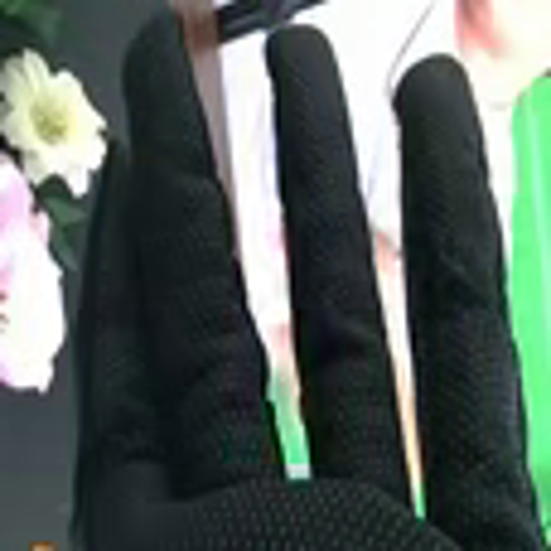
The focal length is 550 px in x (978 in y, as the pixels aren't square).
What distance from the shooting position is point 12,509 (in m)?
0.204

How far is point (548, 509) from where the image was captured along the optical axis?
146.6 centimetres

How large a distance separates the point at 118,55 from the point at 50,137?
9.5 centimetres

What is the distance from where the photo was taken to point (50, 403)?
0.231 metres

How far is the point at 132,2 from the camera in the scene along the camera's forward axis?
1.124ft

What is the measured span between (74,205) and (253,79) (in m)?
0.345

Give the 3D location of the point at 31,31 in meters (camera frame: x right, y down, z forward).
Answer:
(-0.104, -0.059, 0.236)

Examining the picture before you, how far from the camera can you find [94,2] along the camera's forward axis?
0.293 m

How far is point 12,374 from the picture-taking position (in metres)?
0.203

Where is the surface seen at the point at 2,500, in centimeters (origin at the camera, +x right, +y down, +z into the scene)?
(-9.6, 4.4, 20.0)

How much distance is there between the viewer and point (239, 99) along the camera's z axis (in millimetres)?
583

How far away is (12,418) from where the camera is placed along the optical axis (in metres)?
0.208

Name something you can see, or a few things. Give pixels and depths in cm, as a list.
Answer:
- pink flower (16, 277): 19.5 cm
- pale flower (50, 123): 23.1 cm
